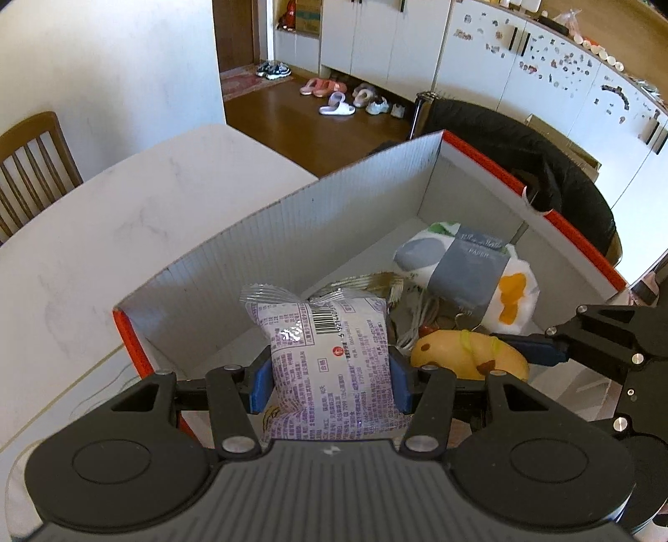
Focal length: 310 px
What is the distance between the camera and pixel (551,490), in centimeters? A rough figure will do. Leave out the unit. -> 4
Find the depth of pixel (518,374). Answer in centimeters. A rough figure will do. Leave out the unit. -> 15
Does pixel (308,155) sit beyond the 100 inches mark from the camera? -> no
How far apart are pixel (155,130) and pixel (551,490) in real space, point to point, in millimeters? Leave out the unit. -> 1245
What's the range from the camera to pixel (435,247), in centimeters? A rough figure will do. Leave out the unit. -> 22
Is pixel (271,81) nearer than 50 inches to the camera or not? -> no
